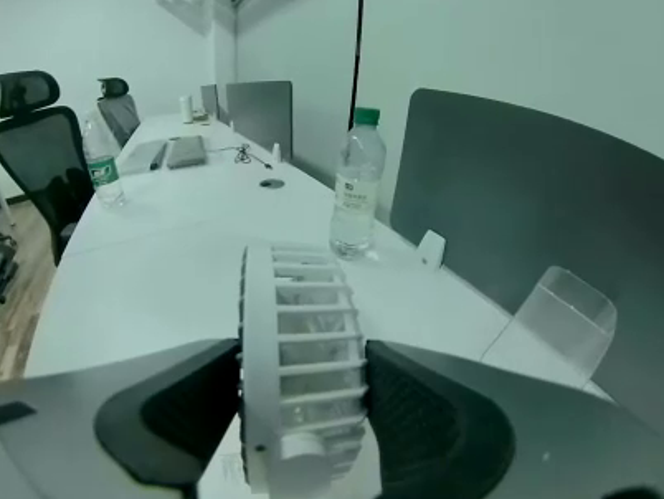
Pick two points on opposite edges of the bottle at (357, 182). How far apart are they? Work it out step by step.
True size ≈ 5.5 cm
Endpoints: (336, 179), (376, 186)
Size in pixels = sqrt((376 - 336)^2 + (186 - 179)^2) = 41 px
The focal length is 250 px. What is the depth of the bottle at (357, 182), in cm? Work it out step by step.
Distance = focal length * true size / size in pixels = 250 * 5.5 / 41 = 33.5 cm
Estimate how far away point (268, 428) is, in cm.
6.4
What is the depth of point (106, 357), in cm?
21.6
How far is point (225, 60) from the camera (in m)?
1.99
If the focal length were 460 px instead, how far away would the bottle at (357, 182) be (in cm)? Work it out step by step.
Distance = focal length * true size / size in pixels = 460 * 5.5 / 41 = 61.7 cm
